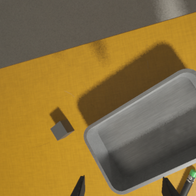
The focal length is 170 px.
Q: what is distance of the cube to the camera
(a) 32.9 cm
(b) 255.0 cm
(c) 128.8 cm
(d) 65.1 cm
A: a
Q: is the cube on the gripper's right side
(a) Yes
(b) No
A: b
